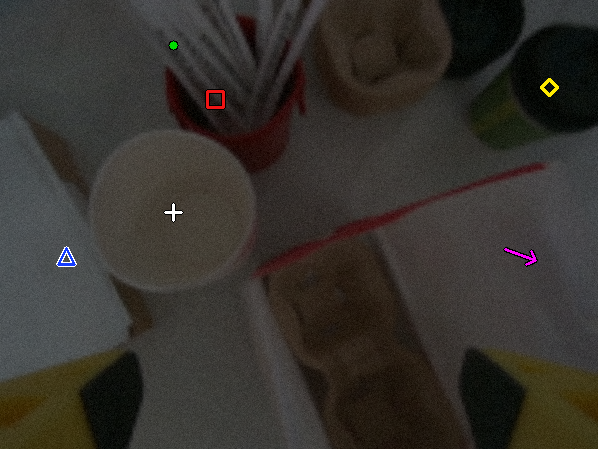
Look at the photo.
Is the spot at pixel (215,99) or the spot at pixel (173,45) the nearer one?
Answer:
the spot at pixel (173,45)
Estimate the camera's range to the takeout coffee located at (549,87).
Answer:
29.1 cm
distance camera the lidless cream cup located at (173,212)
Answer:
30.8 cm
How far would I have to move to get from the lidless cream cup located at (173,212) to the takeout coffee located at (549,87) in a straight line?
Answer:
30.4 cm
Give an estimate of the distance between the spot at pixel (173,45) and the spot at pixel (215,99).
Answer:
5.1 cm
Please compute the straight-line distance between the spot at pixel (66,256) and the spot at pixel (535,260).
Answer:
31.9 cm
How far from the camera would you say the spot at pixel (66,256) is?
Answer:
30.7 cm
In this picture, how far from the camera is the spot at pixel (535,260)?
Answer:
15.8 cm
